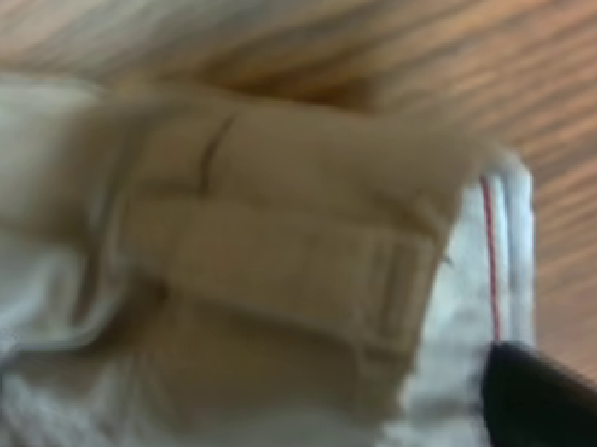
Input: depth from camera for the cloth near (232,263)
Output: approximately 0.135 m
